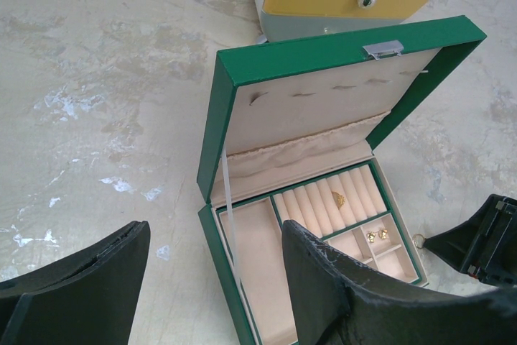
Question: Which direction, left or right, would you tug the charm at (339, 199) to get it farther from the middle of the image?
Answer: Right.

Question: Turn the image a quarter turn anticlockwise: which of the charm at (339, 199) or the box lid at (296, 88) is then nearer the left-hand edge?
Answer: The box lid.

